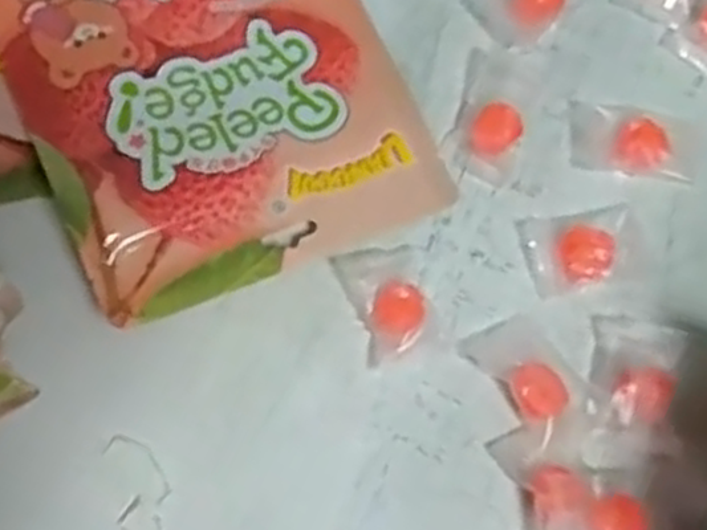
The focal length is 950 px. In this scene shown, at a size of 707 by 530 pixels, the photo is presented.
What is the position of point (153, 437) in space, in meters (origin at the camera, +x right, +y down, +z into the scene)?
(-0.078, 0.068, 0.369)

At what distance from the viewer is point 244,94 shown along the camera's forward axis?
39.9 cm

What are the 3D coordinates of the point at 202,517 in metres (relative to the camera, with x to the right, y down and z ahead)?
(-0.058, 0.097, 0.363)

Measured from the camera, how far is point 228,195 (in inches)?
14.91

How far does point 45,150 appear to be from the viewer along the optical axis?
1.212 feet

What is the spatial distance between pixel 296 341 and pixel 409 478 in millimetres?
70

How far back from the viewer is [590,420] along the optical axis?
376 mm

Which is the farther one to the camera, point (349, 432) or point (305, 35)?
point (305, 35)

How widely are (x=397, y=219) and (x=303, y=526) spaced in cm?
13.1

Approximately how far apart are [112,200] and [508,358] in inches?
6.68

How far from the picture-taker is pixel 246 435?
0.373 m

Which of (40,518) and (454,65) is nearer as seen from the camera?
(40,518)

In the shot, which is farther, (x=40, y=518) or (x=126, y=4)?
(x=126, y=4)

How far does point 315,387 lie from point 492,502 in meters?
0.082

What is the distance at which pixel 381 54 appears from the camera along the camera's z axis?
42.4cm

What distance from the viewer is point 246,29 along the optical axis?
1.354 ft

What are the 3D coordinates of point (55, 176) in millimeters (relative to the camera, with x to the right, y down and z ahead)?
(-116, -34, 367)

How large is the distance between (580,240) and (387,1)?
0.453 feet

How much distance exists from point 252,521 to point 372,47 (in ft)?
0.689

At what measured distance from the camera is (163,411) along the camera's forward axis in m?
0.371

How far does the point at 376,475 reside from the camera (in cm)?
37.4
